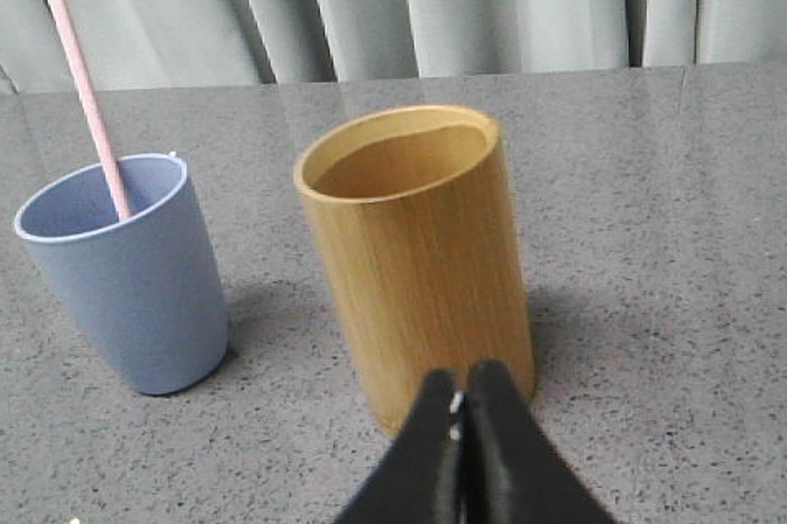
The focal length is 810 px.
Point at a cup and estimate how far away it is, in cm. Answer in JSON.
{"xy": [136, 280], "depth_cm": 36.5}
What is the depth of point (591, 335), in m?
0.399
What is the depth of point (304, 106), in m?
0.717
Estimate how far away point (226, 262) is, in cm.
51.4
